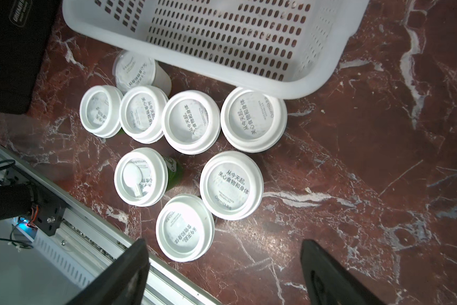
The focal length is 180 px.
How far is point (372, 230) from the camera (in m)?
0.217
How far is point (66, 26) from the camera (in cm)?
39.2
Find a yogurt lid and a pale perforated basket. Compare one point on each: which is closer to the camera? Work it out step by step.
Yogurt lid: at (253, 112), depth ≈ 19.8 cm
Pale perforated basket: at (267, 42), depth ≈ 25.7 cm
Comparison: 19.8 < 25.7
Closer to the camera: yogurt lid
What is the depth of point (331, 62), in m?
0.144
